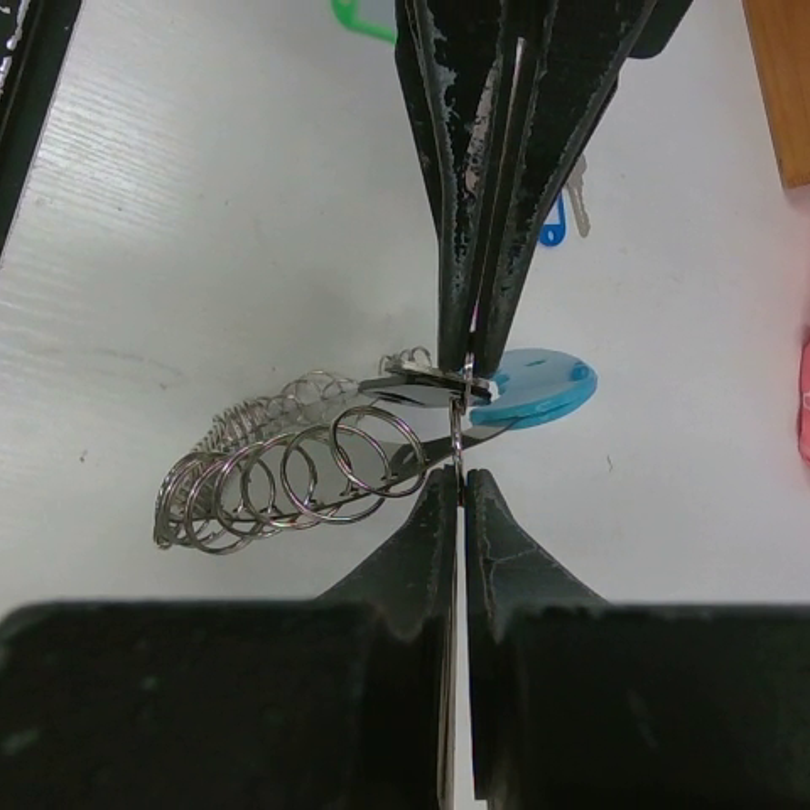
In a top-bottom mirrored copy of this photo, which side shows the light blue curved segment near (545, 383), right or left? Right
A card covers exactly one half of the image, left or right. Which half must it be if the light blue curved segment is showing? Left
